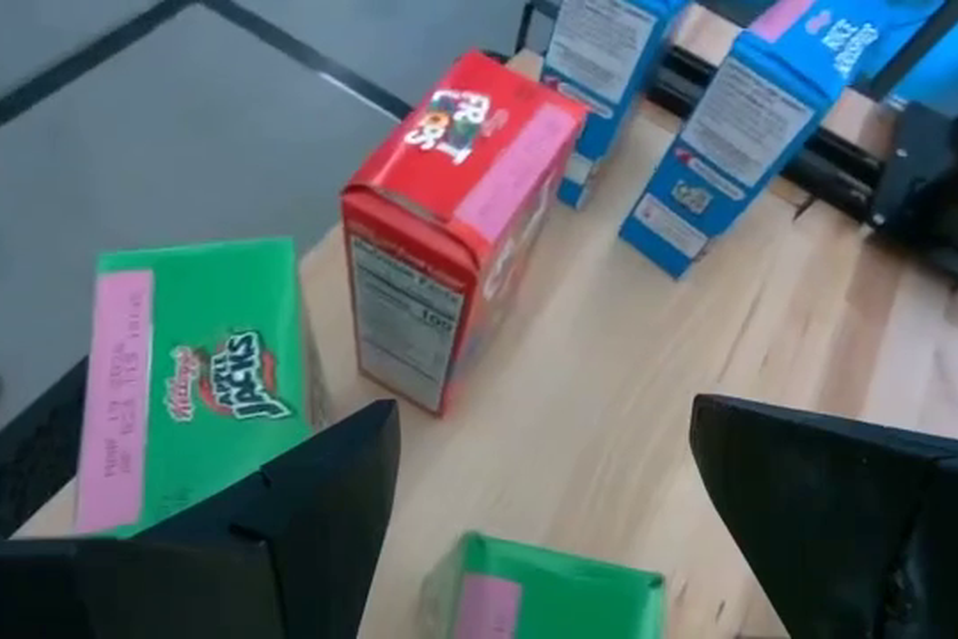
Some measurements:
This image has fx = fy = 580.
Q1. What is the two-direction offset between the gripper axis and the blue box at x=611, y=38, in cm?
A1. 3.6 centimetres to the right, 8.4 centimetres up

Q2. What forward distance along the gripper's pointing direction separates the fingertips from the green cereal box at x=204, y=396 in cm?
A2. 0.6 centimetres

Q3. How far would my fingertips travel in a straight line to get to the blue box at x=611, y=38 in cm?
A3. 17.6 centimetres

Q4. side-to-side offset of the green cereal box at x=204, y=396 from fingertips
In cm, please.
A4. 6.8 centimetres to the left

